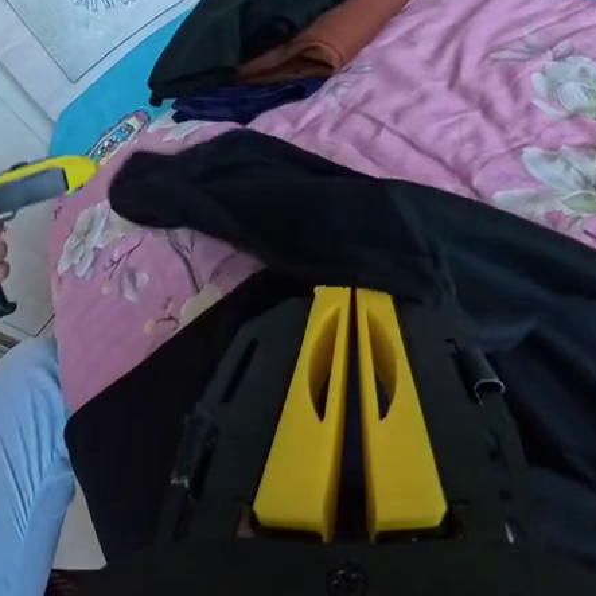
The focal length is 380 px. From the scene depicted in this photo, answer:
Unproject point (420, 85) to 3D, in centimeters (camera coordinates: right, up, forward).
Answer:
(12.0, 21.8, 33.6)

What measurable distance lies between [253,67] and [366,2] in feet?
0.557

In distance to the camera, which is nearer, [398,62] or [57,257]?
[398,62]

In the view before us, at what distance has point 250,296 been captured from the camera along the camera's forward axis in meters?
0.286

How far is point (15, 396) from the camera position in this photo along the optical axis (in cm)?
42.5

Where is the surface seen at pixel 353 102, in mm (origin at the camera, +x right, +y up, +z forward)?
(54, 206, 365)

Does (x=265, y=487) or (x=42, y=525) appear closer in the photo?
(x=265, y=487)

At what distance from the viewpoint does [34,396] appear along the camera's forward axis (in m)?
0.438

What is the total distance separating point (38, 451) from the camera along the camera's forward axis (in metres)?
0.413

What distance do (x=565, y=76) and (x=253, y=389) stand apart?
1.313ft

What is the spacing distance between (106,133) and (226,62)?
41.7 cm

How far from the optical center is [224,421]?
0.253 ft

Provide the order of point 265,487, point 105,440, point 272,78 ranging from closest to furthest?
point 265,487
point 105,440
point 272,78

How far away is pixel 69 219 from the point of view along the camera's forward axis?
544 mm

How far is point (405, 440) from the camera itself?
6.9cm

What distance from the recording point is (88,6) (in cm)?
71.7

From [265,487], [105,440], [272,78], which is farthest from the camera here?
[272,78]

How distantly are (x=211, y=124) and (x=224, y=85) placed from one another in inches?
2.14

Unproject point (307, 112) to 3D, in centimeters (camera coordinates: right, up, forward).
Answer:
(0.7, 20.8, 39.6)

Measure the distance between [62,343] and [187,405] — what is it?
0.261 meters

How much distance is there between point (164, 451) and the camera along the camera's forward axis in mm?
272

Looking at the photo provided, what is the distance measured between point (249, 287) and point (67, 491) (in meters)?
0.421
